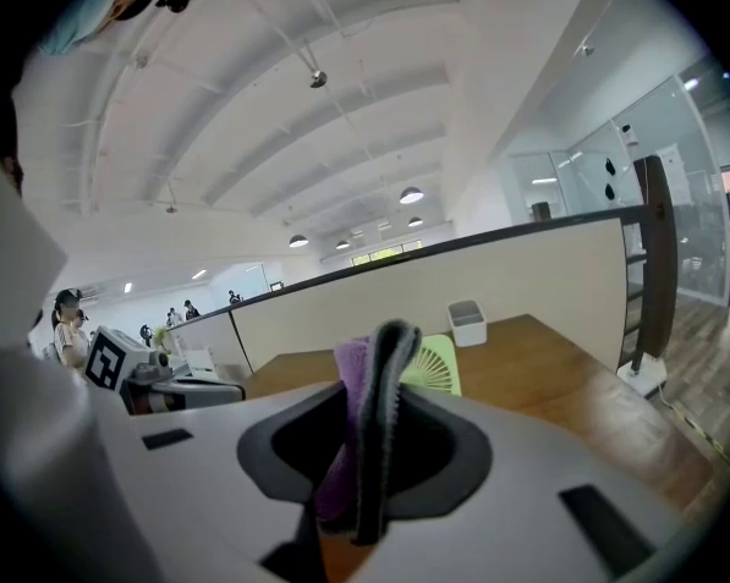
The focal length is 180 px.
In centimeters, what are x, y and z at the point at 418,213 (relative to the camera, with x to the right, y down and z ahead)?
(176.3, -258.7, 565.8)

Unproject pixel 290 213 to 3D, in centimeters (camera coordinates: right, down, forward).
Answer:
(-215.9, -225.5, 489.3)

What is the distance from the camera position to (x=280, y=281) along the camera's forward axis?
532.4 centimetres

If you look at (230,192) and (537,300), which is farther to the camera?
(230,192)

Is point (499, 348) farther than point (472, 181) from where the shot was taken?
No

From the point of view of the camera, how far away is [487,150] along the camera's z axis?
2.033 metres

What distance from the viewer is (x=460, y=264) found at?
1.695 feet

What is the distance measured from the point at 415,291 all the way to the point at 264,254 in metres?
5.211

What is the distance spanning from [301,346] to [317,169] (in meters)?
4.262

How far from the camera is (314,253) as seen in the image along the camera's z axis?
21.343 ft

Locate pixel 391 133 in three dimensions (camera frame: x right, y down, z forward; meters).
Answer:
(0.523, -3.201, 3.038)

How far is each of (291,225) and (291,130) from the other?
3.238m

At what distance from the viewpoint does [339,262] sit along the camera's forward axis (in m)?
6.330

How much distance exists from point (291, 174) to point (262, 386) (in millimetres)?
4419

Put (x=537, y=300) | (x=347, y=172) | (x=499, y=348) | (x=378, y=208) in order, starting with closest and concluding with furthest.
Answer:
(x=499, y=348)
(x=537, y=300)
(x=347, y=172)
(x=378, y=208)

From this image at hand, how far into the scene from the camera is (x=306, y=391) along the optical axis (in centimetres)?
8.7

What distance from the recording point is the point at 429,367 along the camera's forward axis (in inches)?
9.40

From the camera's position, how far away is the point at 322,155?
10.777ft

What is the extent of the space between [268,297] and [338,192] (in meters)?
4.694

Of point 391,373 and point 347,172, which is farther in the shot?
point 347,172

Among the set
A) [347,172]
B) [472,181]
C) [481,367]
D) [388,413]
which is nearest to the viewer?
[388,413]

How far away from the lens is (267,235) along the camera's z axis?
481.3 centimetres

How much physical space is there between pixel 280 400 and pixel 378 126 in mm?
4219
